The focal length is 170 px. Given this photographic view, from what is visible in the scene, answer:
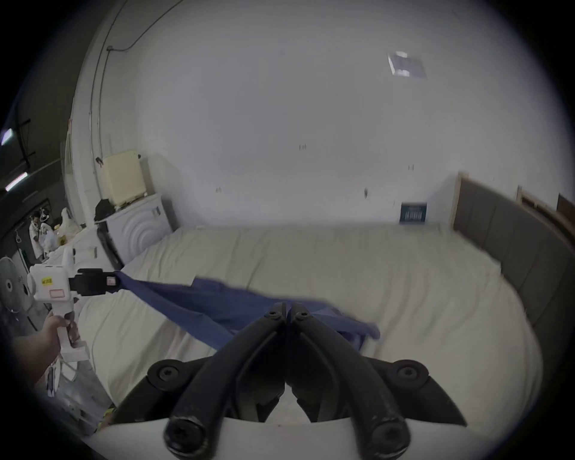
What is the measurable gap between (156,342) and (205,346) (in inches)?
7.31

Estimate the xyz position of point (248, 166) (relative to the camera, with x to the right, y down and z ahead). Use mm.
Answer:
(-249, -405, 1017)

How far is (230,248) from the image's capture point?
2.773 feet

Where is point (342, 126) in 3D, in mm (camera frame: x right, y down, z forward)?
(291, -550, 768)

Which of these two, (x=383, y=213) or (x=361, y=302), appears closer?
(x=361, y=302)

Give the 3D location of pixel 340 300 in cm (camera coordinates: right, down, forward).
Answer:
(15.5, 20.7, 45.7)

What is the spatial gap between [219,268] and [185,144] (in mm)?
1036

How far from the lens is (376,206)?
90.0 centimetres

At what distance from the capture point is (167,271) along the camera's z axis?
693mm

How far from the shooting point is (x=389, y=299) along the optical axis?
41.8cm

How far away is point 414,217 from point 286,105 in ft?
3.25

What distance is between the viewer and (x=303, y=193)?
1.00 m

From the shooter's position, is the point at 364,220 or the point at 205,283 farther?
the point at 364,220

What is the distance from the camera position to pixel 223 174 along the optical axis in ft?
3.57

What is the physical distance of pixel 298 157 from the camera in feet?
2.99

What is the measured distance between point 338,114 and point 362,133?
0.532 ft

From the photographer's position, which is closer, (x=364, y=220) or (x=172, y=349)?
(x=172, y=349)

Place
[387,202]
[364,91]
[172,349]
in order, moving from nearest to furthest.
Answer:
[172,349] < [364,91] < [387,202]

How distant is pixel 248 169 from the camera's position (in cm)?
102.6

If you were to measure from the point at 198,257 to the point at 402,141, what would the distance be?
124.4 cm

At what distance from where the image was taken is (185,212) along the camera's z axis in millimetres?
1366

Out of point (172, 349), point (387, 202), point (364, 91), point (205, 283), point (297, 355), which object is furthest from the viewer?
point (387, 202)
